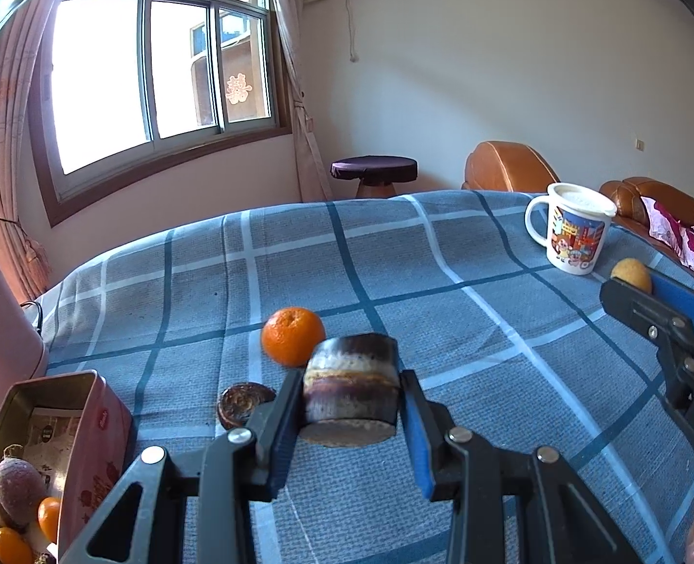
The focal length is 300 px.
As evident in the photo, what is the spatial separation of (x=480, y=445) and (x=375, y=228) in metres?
0.29

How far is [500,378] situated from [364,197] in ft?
6.34

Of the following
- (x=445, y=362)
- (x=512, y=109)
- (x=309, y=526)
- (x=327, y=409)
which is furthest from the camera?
(x=512, y=109)

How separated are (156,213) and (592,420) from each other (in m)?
1.46

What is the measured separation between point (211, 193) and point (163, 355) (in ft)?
4.69

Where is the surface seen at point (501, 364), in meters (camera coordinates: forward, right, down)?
(0.197, 0.116, 0.061)

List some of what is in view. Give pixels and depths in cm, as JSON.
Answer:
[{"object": "checked desk", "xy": [456, 320], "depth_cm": 24.4}, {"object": "tangerine", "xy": [293, 335], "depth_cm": 20.2}, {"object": "dark sugarcane chunk", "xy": [351, 388], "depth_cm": 9.4}]

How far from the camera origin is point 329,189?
7.790ft

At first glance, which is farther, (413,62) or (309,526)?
(413,62)

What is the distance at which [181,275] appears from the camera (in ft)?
1.00

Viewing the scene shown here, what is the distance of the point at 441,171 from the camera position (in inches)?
88.69

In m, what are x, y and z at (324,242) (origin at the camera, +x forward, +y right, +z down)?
(0.333, -0.025, -0.045)

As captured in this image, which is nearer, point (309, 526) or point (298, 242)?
point (309, 526)

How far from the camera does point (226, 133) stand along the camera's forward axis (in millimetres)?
1532

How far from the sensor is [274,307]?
0.28 metres

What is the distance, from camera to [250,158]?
170.5cm

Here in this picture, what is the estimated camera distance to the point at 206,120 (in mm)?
1412

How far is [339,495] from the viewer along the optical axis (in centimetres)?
12.8
